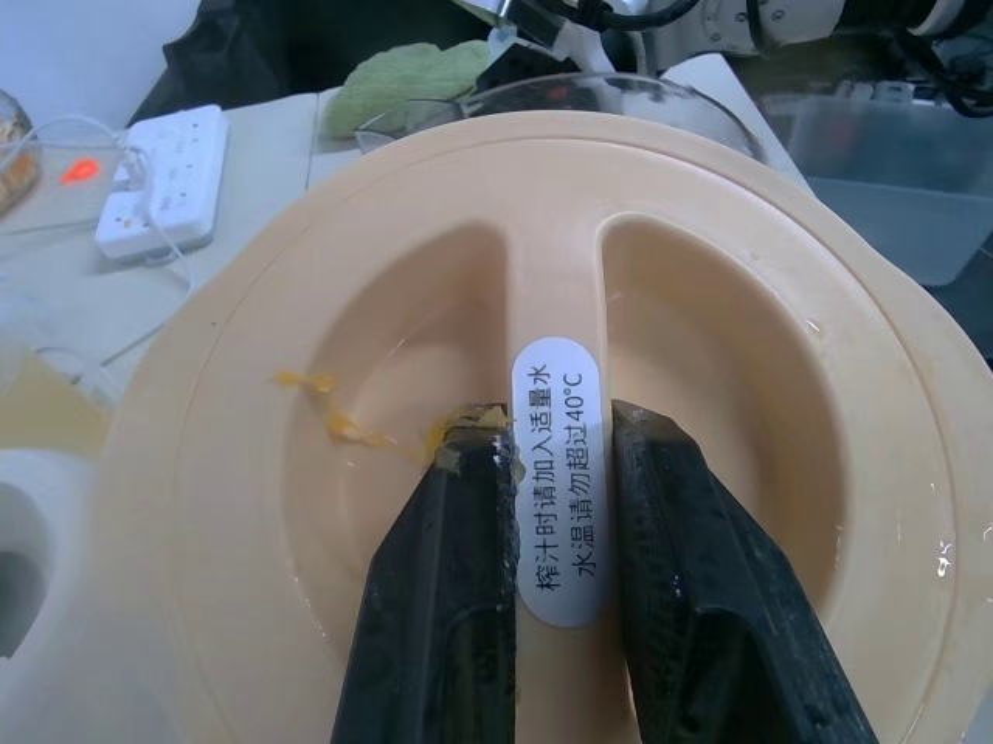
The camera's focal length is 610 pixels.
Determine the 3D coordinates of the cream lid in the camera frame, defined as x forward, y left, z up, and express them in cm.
(11.1, -4.6, -0.2)

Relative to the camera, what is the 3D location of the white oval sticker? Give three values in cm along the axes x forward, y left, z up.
(8.6, -0.9, -1.6)

